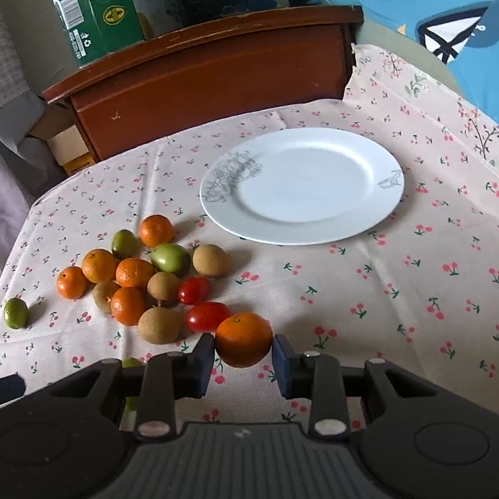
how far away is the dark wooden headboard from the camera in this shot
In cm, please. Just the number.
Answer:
36.5
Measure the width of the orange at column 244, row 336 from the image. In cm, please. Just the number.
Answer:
2.7
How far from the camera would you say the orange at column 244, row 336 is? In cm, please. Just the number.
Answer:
13.3
